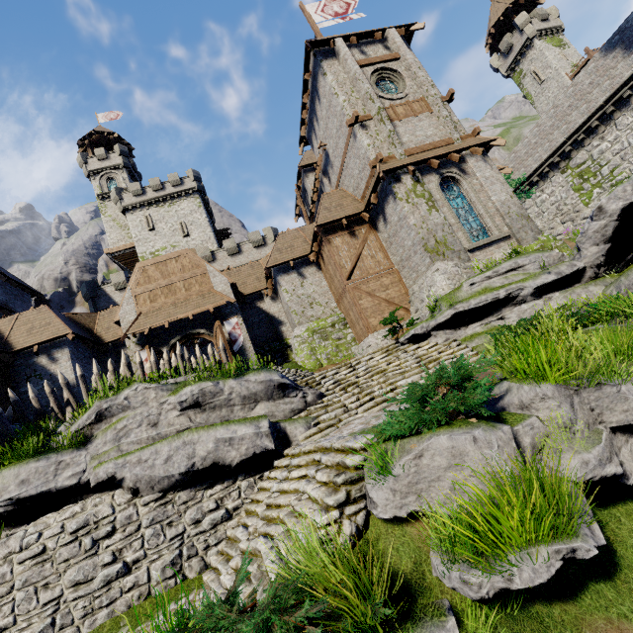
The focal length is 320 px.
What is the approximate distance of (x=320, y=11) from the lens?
75.9ft

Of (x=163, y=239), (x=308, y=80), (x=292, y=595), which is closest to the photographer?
(x=292, y=595)

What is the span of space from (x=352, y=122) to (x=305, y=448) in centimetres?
1596

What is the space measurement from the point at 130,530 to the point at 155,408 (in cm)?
306

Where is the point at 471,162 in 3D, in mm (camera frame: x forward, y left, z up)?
(16031, -7840, 7790)

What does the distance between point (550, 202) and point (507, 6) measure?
3899cm

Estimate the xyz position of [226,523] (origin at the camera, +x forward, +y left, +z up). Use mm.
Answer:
(8648, 2473, -5662)

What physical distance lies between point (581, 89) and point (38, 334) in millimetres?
35765

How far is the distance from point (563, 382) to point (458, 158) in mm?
14105

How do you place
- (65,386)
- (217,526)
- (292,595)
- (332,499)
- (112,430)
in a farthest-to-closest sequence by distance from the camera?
(65,386)
(112,430)
(217,526)
(332,499)
(292,595)

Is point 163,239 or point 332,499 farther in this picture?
point 163,239

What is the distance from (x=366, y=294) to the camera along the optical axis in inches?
657

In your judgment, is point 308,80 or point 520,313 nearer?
point 520,313

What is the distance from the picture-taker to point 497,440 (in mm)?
3973

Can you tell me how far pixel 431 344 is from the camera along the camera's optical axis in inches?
501

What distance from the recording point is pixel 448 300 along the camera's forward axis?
1244cm

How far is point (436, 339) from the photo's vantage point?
1280 centimetres

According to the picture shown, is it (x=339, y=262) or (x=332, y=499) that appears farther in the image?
(x=339, y=262)

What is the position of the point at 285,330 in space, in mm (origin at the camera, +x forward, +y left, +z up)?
(21656, 2132, -981)

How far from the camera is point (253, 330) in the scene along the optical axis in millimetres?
21641

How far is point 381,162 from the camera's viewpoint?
15.7m

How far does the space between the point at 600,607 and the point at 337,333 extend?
49.6 ft

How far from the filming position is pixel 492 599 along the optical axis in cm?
329
